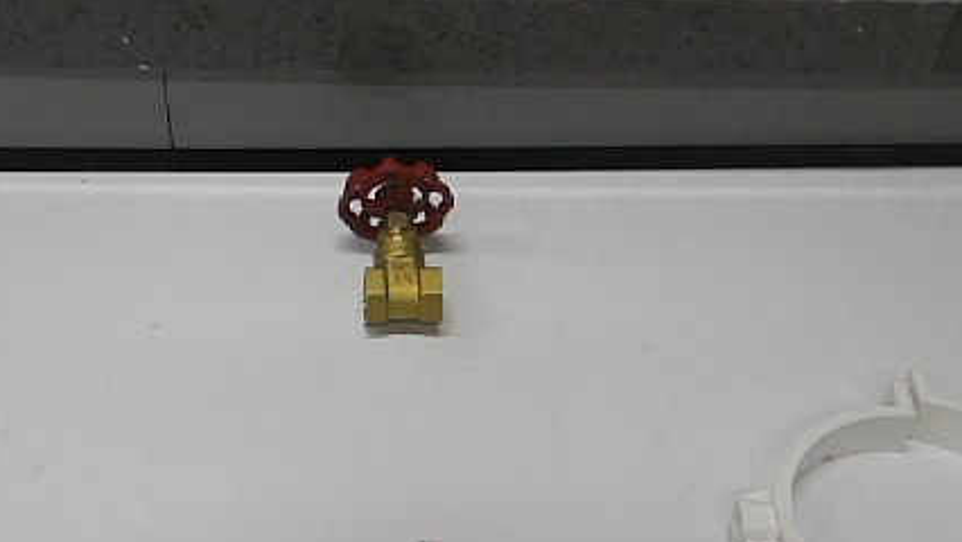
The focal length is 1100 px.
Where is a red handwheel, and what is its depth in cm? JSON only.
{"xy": [398, 186], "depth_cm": 49.4}
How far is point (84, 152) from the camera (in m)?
0.56
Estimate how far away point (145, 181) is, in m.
0.55
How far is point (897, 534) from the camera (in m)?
0.41
